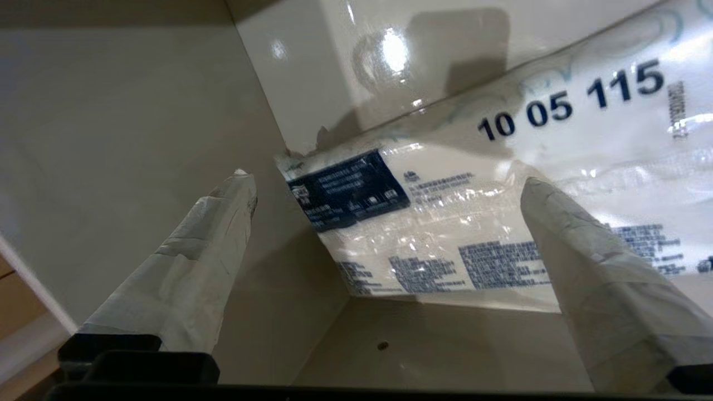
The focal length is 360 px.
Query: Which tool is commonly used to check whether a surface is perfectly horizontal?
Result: A spirit level
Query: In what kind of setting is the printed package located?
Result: Inside a smooth, pale-walled container
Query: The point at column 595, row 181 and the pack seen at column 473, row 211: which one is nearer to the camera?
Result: Looks like the point at column 595, row 181.
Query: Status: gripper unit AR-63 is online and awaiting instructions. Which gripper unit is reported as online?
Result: AR-63
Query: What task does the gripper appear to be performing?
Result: The gripper appears to be reaching for a plastic package.
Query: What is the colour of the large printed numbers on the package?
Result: Black or very dark blue
